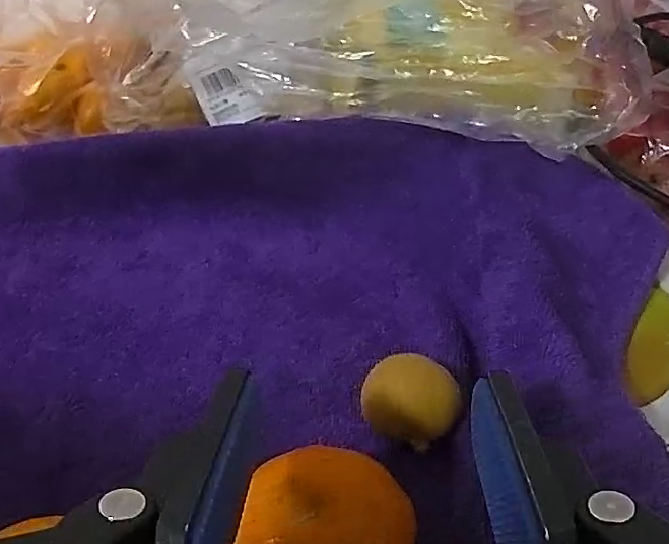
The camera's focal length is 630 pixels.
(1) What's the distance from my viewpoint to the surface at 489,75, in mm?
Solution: I'd say 192 mm.
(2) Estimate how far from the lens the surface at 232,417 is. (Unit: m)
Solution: I'd say 0.099 m.
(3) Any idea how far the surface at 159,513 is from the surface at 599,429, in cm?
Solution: Roughly 9.6 cm in a straight line.
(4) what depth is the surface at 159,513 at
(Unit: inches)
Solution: Depth: 3.1 in.
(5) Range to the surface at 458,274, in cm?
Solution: It's about 20.0 cm away.
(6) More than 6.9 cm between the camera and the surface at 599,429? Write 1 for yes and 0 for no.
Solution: 1
